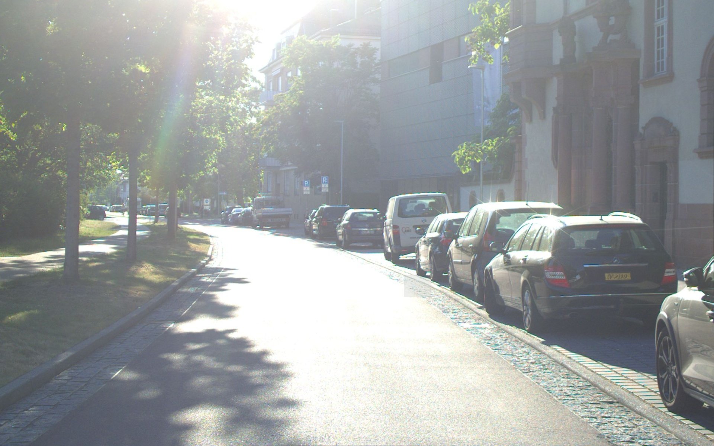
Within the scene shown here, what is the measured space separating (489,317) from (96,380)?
26.5ft

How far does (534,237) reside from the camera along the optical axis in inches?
669

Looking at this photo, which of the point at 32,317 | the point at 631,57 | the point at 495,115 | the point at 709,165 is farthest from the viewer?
the point at 495,115

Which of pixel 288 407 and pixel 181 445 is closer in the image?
pixel 181 445

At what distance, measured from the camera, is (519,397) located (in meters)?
10.5

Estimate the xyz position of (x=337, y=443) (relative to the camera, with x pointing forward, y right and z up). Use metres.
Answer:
(8.05, -0.11, -1.41)

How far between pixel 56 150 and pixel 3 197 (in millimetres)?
18954

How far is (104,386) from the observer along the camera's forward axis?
1087 centimetres

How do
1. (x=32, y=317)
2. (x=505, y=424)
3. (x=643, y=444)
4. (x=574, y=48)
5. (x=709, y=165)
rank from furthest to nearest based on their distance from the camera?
(x=574, y=48), (x=709, y=165), (x=32, y=317), (x=505, y=424), (x=643, y=444)

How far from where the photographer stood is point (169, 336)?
15.2 metres

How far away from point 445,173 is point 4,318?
59.5 meters

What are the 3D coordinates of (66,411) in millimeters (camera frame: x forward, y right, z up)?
(9609, -2177, -1445)

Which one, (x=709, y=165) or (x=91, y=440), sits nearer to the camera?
(x=91, y=440)

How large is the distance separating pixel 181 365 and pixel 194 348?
1344 millimetres

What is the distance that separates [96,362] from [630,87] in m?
20.9

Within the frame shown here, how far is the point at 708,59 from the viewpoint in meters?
27.5

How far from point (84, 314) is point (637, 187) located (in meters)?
18.3

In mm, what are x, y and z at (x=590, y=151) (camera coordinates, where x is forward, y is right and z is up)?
(34265, 6336, 1798)

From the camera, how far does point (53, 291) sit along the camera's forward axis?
1879 cm

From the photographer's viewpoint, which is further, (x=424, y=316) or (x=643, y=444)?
(x=424, y=316)

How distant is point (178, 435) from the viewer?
8422 millimetres

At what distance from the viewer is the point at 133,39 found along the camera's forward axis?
1928 centimetres

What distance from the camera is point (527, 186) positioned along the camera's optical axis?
47.2m
